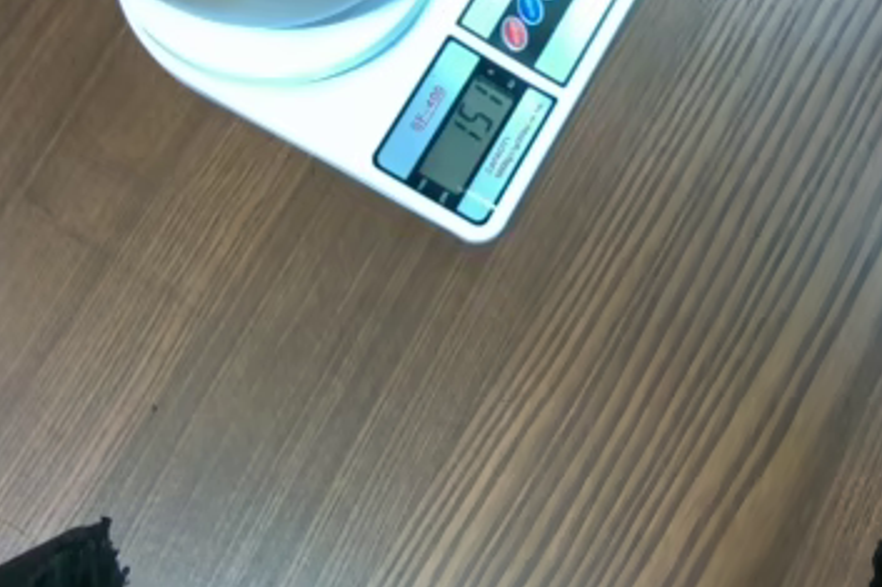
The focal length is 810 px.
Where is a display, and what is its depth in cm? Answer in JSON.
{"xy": [478, 116], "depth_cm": 34.9}
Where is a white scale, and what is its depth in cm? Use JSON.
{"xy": [423, 88], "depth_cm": 34.7}
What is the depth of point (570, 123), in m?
0.371
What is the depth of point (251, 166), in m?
0.361
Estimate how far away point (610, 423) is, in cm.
34.9
